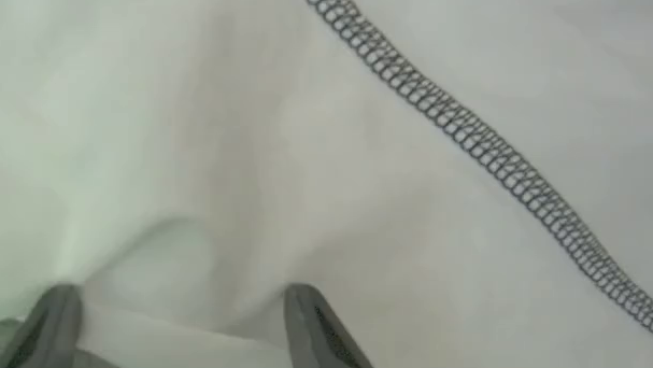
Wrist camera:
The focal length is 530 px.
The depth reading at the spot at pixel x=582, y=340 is 157 mm.
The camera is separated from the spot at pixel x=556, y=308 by 155 mm.
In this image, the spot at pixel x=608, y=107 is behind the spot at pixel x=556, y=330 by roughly 26 mm.
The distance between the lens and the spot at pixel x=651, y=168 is 183 mm.
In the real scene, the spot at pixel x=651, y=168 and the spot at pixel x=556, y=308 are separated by 59 mm, point to point.
